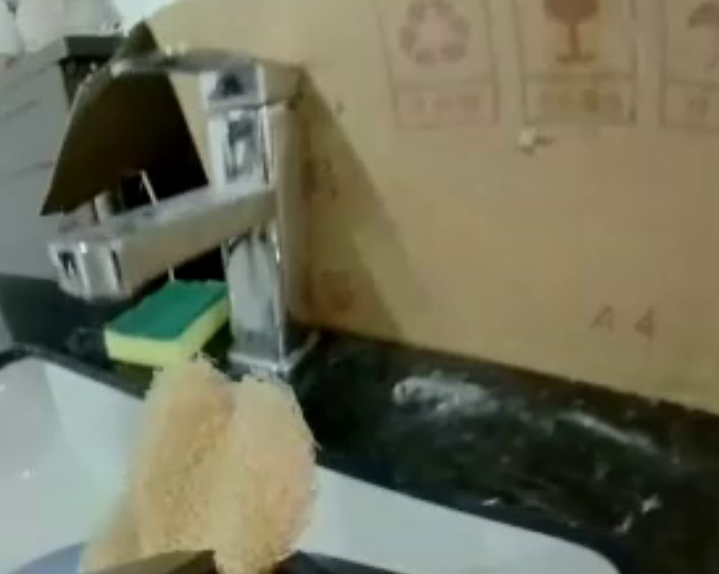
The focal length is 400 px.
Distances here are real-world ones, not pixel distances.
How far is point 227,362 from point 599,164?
0.756 feet

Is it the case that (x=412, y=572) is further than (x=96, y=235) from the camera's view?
Yes

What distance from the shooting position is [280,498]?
8.7 centimetres

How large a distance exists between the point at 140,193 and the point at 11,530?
1.597ft

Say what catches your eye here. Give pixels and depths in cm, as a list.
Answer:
- green sponge (169, 322): 24.3 cm
- tan sponge (209, 467): 8.9 cm
- black bench (541, 443): 19.3 cm

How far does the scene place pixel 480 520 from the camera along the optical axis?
164mm

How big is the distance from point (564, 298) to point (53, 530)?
0.394m

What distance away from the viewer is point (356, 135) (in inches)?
8.55

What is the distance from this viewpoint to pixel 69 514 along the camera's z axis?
0.751 feet

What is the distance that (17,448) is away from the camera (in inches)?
9.13

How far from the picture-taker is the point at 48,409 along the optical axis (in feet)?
0.876

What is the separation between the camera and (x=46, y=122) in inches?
17.62

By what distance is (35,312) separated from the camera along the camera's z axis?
314mm

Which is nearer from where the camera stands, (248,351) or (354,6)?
(354,6)

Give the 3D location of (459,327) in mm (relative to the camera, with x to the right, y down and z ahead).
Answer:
(63, 24, 254)

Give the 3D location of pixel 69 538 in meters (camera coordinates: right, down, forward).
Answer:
(-0.218, 0.194, 0.213)

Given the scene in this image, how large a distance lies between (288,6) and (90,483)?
376 millimetres

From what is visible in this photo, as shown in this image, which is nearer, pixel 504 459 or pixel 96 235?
pixel 96 235
